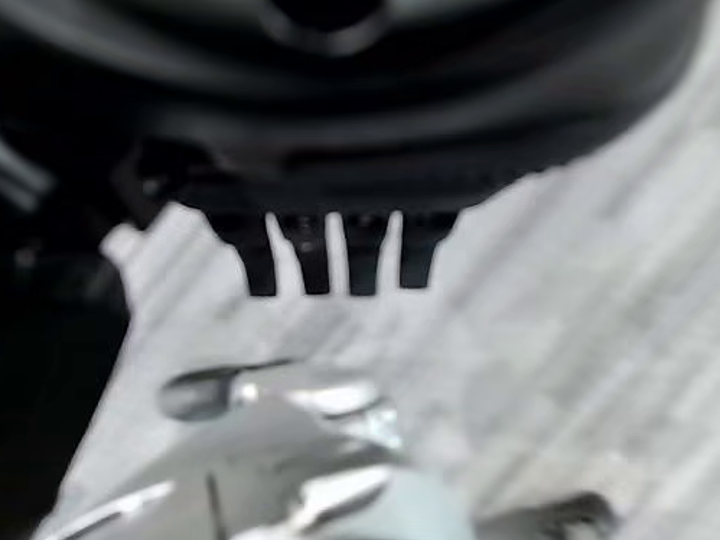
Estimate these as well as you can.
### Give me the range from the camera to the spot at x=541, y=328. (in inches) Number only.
23.7

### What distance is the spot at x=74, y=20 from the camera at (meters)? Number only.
0.047

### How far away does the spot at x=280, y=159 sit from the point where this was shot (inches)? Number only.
2.5

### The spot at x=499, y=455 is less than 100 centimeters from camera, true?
yes

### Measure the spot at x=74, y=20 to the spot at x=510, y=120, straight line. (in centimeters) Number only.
5.0

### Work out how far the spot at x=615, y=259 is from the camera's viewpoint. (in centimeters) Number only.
60.8

